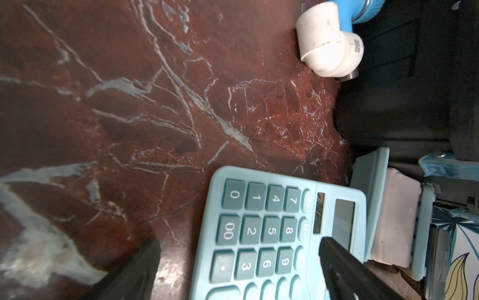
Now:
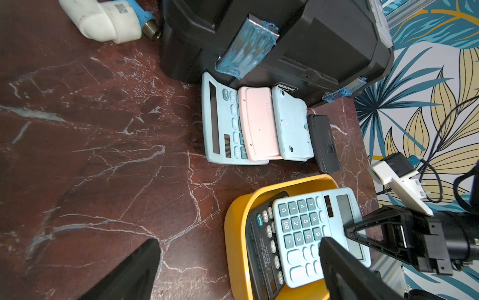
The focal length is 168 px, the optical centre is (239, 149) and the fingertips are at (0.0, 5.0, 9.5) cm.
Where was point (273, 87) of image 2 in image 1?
[425, 185]
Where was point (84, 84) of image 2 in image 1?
[277, 111]
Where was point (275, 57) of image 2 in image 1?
out of view
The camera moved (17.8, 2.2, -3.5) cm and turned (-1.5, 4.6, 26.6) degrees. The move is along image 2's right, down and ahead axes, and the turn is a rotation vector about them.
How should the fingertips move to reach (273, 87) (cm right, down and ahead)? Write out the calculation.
Match in image 1: (425, 185)
Lens distortion: small
Without the rotation = (425, 185) rotated by (1.5, -4.6, -26.6) degrees = (394, 101)
Parallax in x = 394 − 273 = 121 px
Pixels from centre = 394 − 239 = 155 px
Depth = (focal length × move right − pixels from centre × move ahead) ÷ parallax = (168 × 17.8 − 155 × (-3.5)) ÷ 121 = (2990.4 − (-542.5)) ÷ 121 = 3532.9 ÷ 121 = 29.2 cm
Right of the camera ≈ 5.9 cm
Down from the camera ≈ -10.1 cm
From the fingertips = (right, down, depth) − fingertips = (5.9, -10.1, 29.2) − (0.0, 5.0, 9.5) = (5.9, -15.1, 19.7) cm
Between the fingers? no
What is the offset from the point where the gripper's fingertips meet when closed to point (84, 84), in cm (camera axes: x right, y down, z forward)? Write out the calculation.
Match in image 1: (277, 111)
Lens distortion: small
Without the rotation = (277, 111) rotated by (1.5, -4.6, -26.6) degrees = (242, 97)
Parallax in x = 242 − 84 = 158 px
Pixels from centre = 242 − 239 = 3 px
Depth = (focal length × move right − pixels from centre × move ahead) ÷ parallax = (168 × 17.8 − 3 × (-3.5)) ÷ 158 = (2990.4 − (-10.5)) ÷ 158 = 3000.9 ÷ 158 = 19.0 cm
Right of the camera ≈ -17.6 cm
Down from the camera ≈ -6.9 cm
From the fingertips = (right, down, depth) − fingertips = (-17.6, -6.9, 19.0) − (0.0, 5.0, 9.5) = (-17.6, -11.9, 9.5) cm
Between the fingers? no
